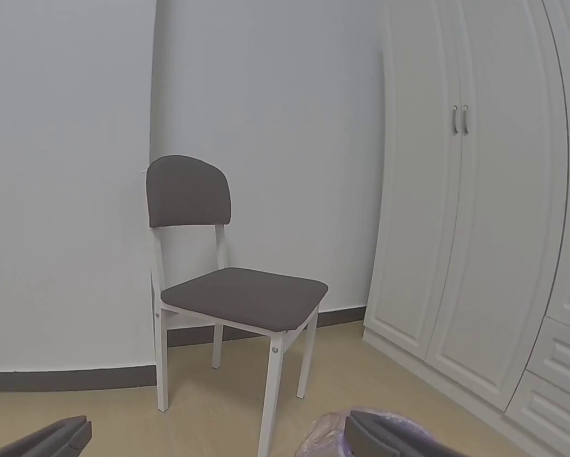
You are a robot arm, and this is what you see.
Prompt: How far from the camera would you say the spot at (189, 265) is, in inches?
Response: Around 45.3 inches

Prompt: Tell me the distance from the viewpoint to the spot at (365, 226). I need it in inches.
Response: Around 63.7 inches

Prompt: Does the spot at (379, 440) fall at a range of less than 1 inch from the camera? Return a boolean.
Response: False

